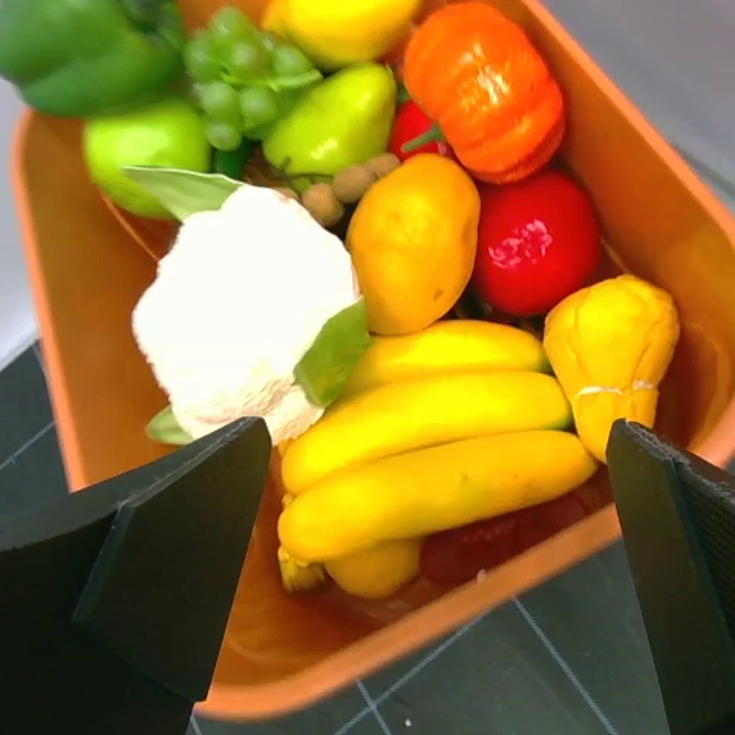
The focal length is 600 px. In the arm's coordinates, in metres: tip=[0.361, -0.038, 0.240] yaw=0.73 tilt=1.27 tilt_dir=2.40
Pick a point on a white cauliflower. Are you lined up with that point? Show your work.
White cauliflower: at (254, 276)
Spot straight below the gripper: (529, 513)
Offset right in the picture ≈ -0.084 m
Offset up in the picture ≈ 0.079 m
Picture right, in the arm's axes = (cos(yaw), sin(yaw)) = (cos(0.73), sin(0.73)) = (0.745, 0.667)
Picture up, in the arm's axes = (-sin(yaw), cos(yaw)) = (-0.667, 0.745)
Move = offset right × picture right + offset up × picture up = -0.084 × (0.745, 0.667) + 0.079 × (-0.667, 0.745) = (-0.115, 0.003) m
Goal = tip + move = (0.361, -0.038) + (-0.115, 0.003) = (0.246, -0.035) m
Distance to move = √((-0.115)² + 0.003²) = 0.115 m
Lined up (within 0.02 m)? 0.115 ≥ 0.02, so no
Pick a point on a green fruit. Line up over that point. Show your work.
Green fruit: at (340, 123)
Spot straight below the gripper: (529, 513)
Offset right in the picture ≈ -0.086 m
Offset up in the picture ≈ 0.207 m
Picture right, in the arm's axes = (cos(yaw), sin(yaw)) = (cos(0.73), sin(0.73)) = (0.745, 0.667)
Picture up, in the arm's axes = (-sin(yaw), cos(yaw)) = (-0.667, 0.745)
Move = offset right × picture right + offset up × picture up = -0.086 × (0.745, 0.667) + 0.207 × (-0.667, 0.745) = (-0.202, 0.097) m
Goal = tip + move = (0.361, -0.038) + (-0.202, 0.097) = (0.159, 0.059) m
Distance to move = √((-0.202)² + 0.097²) = 0.224 m
Lined up before moving (within 0.02 m)? 0.224 ≥ 0.02, so no
